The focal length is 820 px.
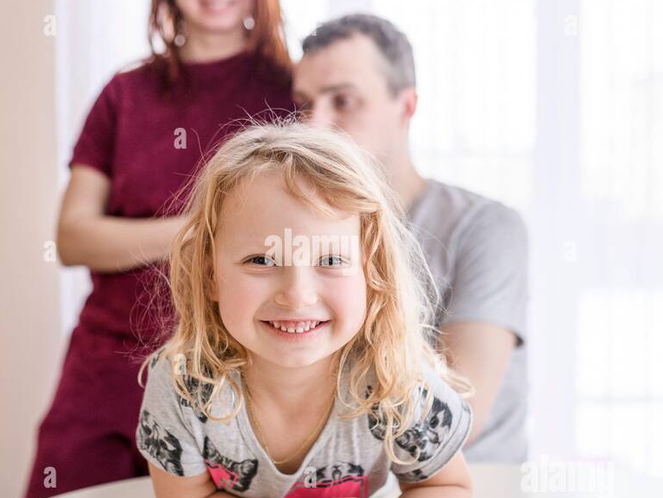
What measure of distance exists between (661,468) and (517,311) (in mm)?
1041

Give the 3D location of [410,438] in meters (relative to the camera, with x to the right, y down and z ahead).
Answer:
(0.08, 0.20, 0.87)

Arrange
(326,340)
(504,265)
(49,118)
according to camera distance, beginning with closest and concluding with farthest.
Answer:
1. (326,340)
2. (504,265)
3. (49,118)

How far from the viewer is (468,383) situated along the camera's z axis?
3.48 ft

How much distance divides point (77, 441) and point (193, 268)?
85cm

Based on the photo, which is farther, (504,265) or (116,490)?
(504,265)

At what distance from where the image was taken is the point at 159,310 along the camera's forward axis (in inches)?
59.3

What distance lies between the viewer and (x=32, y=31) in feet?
6.55

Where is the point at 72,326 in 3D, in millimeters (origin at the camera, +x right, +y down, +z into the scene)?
(-641, 191, 2013)

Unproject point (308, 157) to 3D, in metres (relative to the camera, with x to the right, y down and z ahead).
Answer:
(-0.02, -0.09, 0.86)

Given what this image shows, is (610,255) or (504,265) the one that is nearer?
(504,265)

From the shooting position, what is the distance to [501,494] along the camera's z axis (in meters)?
1.00

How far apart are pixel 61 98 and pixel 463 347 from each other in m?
1.19

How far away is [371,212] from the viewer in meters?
0.89

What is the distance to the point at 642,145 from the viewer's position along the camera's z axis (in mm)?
2067

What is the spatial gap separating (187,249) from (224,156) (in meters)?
0.11

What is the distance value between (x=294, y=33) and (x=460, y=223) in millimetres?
650

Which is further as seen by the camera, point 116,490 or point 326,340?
point 116,490

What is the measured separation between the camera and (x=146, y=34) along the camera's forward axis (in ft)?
6.44

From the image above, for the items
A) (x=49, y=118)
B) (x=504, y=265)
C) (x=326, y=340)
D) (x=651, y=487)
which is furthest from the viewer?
(x=49, y=118)

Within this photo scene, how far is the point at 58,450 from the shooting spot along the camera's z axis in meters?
1.61

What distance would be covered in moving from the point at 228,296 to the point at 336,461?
23 cm

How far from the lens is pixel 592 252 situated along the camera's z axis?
207cm
